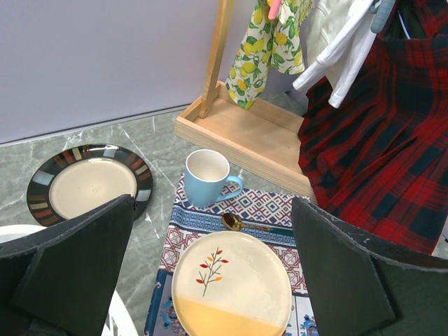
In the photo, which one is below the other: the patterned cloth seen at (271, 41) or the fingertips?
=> the fingertips
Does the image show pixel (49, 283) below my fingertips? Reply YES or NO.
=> YES
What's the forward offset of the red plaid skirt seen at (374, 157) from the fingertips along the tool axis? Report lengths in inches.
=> ~9.4in
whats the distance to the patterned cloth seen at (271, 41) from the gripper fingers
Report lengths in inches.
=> ~15.1in
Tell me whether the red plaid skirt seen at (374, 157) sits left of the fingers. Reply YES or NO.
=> NO
